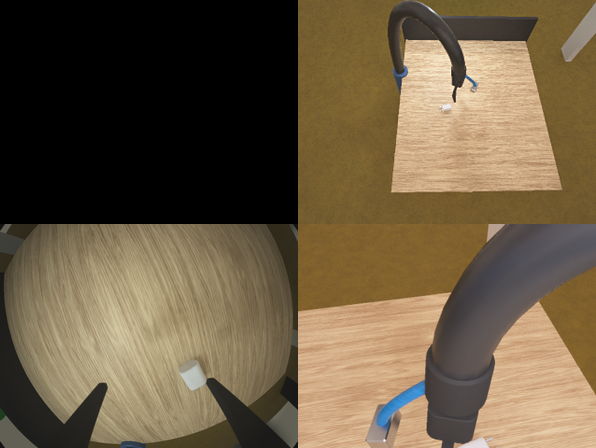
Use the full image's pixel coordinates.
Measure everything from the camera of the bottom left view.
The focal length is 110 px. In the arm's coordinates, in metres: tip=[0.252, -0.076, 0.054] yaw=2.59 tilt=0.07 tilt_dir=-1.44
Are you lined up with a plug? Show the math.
Plug: pixel (192, 375)
Going straight down, the gripper lands at: (155, 352)
Gap right in the picture ≈ 0.058 m
Gap up in the picture ≈ -0.030 m
Picture right, in the arm's axes = (cos(yaw), sin(yaw)) = (cos(2.59), sin(2.59)) = (-0.852, 0.524)
Picture up, in the arm's axes = (-sin(yaw), cos(yaw)) = (-0.524, -0.852)
Move = gap right · picture right + gap up · picture up = 0.058 · (-0.852, 0.524) + (-0.030) · (-0.524, -0.852) = (-0.034, 0.056) m
Target = tip + move = (0.252, -0.076) + (-0.034, 0.056) = (0.218, -0.020) m
Length of the move = √((-0.034)² + 0.056²) = 0.066 m
Lined up (within 0.02 m)? 0.066 ≥ 0.02, so no
